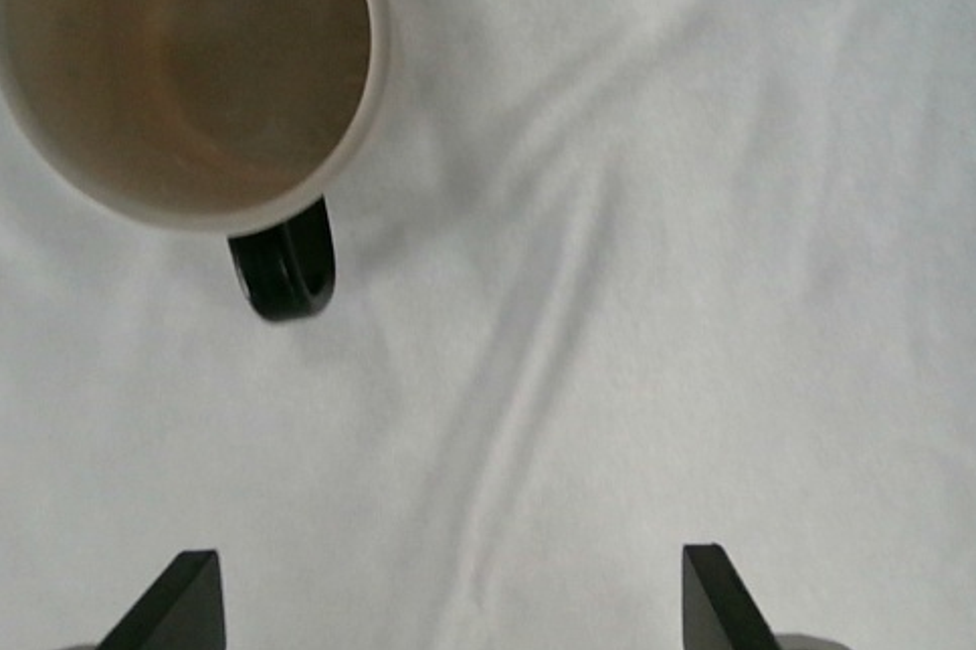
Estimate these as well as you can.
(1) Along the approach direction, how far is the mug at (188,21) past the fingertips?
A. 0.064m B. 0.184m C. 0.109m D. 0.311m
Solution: C.
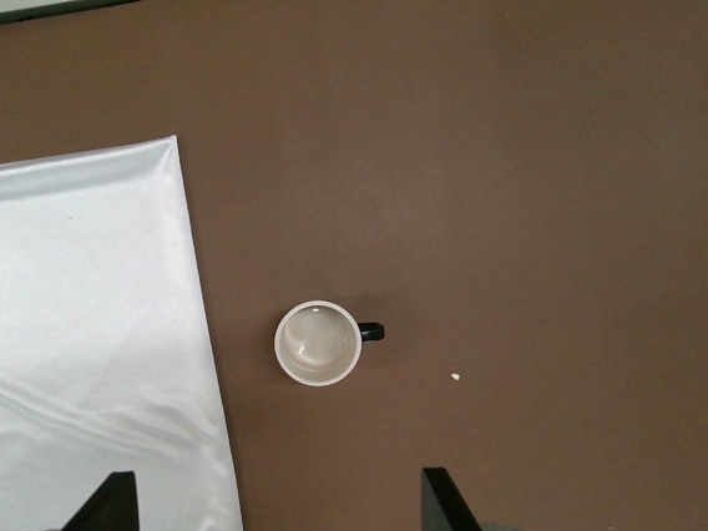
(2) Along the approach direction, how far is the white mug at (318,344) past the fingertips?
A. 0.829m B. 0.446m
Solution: B.
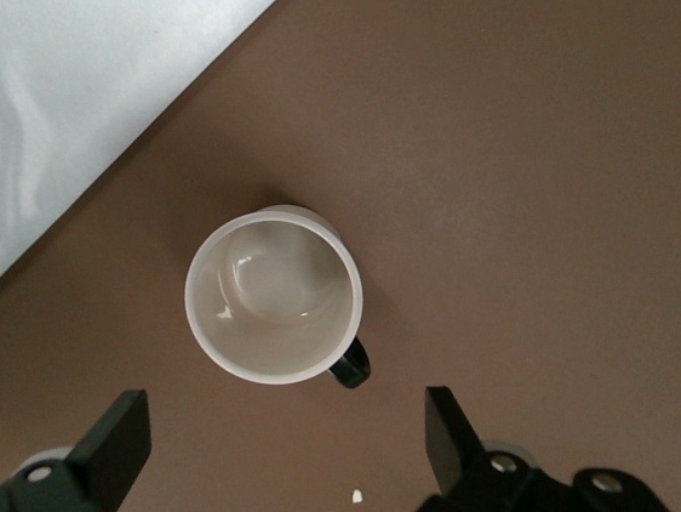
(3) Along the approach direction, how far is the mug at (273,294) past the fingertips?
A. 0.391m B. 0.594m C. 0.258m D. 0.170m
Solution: D.
